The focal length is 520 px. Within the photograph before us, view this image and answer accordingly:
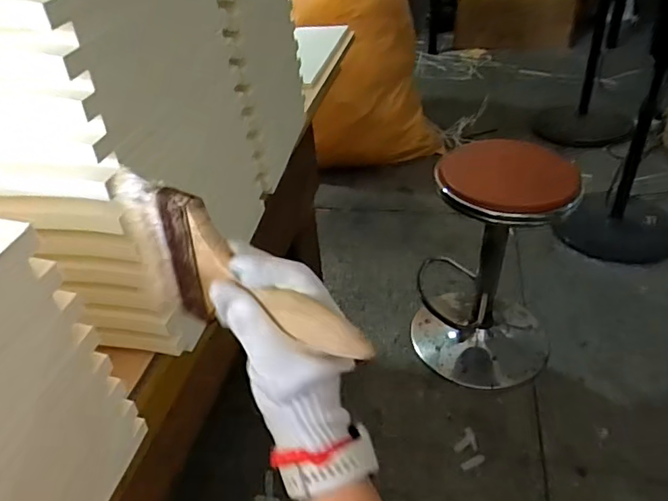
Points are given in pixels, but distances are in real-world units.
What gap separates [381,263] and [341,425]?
1436 millimetres

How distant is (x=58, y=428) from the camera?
356 mm

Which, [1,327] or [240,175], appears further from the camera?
[240,175]

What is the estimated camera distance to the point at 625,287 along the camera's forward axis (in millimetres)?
1623

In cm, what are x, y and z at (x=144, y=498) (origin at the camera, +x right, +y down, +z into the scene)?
(-24.2, 31.7, 65.1)

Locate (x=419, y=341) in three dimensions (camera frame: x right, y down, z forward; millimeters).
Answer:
(244, 262, 1517)

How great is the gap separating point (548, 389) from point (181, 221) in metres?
1.279

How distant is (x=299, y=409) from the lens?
1.042 feet

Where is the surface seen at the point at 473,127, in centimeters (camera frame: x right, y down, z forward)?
(64.4, -57.1, 246.8)

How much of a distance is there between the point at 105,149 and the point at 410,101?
76.16 inches

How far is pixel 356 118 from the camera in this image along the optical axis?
204.0 cm

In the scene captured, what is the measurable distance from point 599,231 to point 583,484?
3.059 ft

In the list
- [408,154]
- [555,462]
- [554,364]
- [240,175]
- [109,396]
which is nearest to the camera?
[109,396]

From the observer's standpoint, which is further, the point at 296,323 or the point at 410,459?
the point at 410,459

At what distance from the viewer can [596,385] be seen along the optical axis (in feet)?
4.420

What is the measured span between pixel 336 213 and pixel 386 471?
1.094m

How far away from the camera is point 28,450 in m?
0.331

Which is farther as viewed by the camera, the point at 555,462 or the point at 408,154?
the point at 408,154

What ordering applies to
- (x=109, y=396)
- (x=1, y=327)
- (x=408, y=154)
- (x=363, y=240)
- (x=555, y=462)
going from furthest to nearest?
(x=408, y=154)
(x=363, y=240)
(x=555, y=462)
(x=109, y=396)
(x=1, y=327)

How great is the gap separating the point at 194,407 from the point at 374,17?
1.745 meters

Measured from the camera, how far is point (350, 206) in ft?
6.825

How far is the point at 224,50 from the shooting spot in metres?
0.572

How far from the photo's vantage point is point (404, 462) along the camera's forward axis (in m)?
1.220
